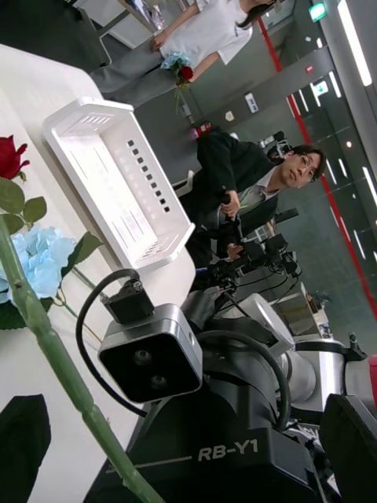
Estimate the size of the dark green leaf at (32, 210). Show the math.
True span ≈ 3.6 cm
Edge pixels: (22, 214), (45, 206)
Span in the image = sqrt((45 - 22)^2 + (214 - 206)^2) = 24 px
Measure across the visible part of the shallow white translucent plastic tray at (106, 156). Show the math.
True span ≈ 35.9 cm
Edge pixels: (75, 101), (171, 261)
Span in the image = sqrt((171 - 75)^2 + (261 - 101)^2) = 187 px
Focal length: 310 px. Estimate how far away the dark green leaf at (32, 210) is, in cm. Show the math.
Distance = focal length * true span / span in the image = 310 * 3.6 / 24 = 46.5 cm
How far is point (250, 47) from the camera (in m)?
4.818
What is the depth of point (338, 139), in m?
4.642
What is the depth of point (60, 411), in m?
0.421
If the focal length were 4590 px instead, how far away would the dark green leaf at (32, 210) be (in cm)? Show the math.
Distance = focal length * true span / span in the image = 4590 * 3.6 / 24 = 688.5 cm
